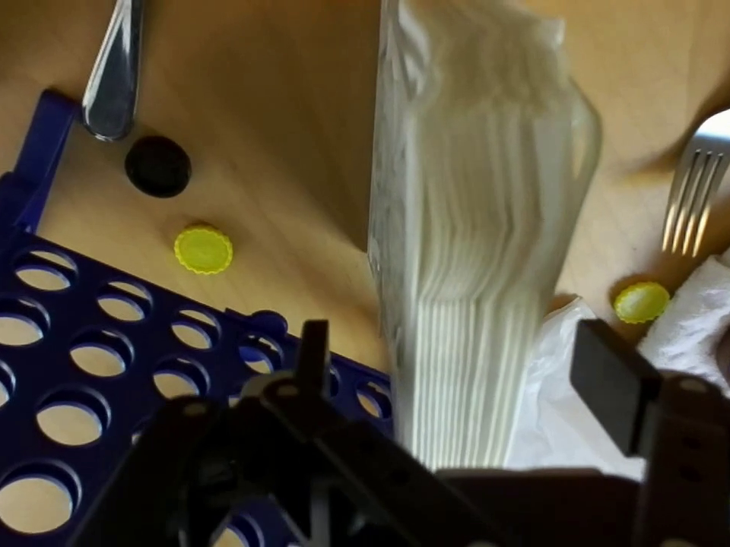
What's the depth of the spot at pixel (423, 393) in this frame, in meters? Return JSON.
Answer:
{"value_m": 0.140}
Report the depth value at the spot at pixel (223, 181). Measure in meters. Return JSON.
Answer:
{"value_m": 0.300}
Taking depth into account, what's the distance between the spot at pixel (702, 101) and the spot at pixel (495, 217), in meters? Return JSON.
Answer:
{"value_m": 0.223}
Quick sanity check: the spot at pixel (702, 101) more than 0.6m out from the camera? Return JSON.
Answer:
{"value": false}
